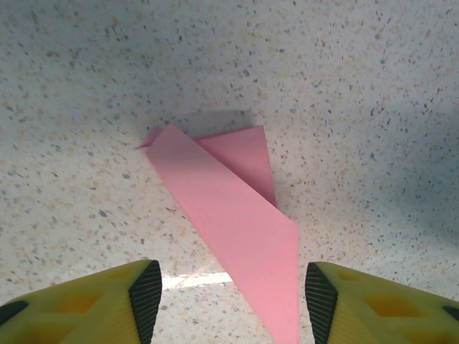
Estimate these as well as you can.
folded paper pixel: (231, 215)
